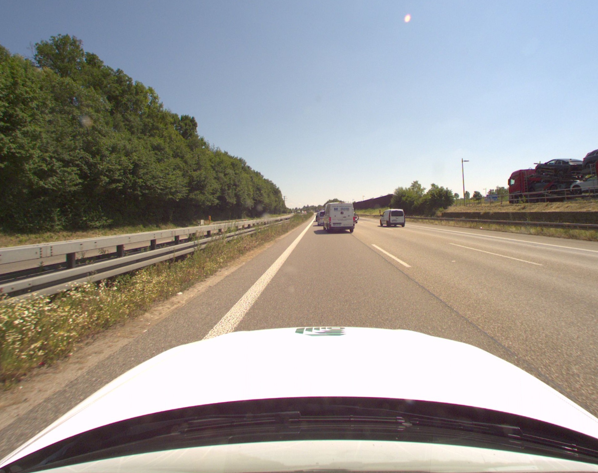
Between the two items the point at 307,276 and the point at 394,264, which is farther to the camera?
the point at 394,264

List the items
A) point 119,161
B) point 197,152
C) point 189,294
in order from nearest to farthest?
point 189,294 → point 119,161 → point 197,152

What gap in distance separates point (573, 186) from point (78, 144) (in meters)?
45.9

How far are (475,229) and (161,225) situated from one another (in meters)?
45.6

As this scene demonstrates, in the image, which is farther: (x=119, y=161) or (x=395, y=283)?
(x=119, y=161)

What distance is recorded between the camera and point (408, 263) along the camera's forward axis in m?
9.08

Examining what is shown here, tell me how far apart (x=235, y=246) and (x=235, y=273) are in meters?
3.71

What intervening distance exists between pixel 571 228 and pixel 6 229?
1621 inches

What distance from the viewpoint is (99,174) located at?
113 feet

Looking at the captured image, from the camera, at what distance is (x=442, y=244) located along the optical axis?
13797 millimetres

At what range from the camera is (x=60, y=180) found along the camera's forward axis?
29.6 meters

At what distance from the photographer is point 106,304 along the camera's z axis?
4.63 m

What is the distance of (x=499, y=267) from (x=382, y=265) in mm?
3125

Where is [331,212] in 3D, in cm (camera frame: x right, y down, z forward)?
(236, -170, 2141)

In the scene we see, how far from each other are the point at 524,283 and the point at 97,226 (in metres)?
41.1

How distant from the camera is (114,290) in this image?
575cm

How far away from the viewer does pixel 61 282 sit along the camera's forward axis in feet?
16.1

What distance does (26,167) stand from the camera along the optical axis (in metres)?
25.1

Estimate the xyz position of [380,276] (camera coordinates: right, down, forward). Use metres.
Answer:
(1.94, 0.93, 7.20)

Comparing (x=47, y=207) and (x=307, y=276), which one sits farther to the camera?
(x=47, y=207)

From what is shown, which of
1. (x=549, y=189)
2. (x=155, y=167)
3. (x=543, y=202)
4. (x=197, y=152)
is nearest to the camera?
(x=543, y=202)

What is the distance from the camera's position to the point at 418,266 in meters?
8.62

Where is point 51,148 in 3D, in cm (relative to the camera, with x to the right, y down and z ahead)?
(-2239, -794, 2842)
